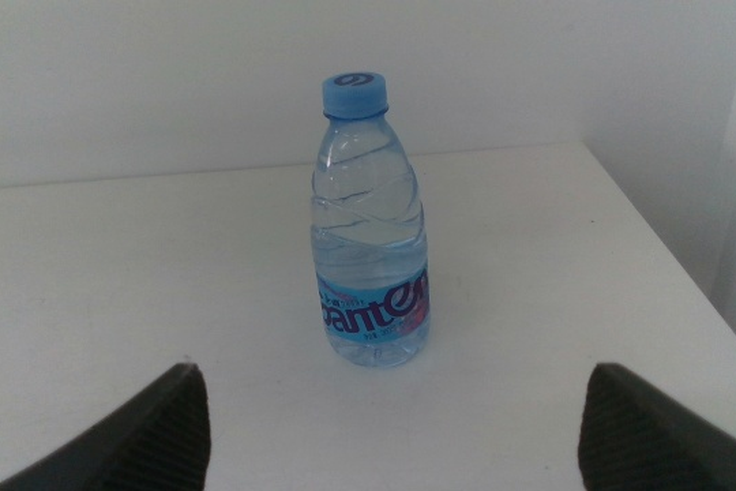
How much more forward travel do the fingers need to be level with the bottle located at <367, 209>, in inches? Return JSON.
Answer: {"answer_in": 8.0}
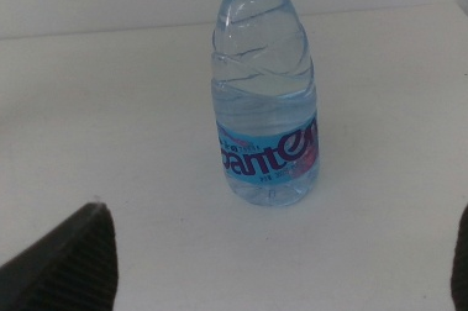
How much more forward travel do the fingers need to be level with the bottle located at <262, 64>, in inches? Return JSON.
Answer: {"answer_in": 8.0}
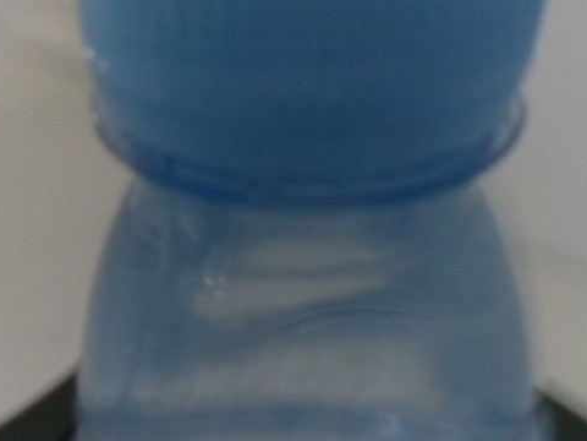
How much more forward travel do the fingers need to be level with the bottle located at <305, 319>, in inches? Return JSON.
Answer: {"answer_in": 4.2}
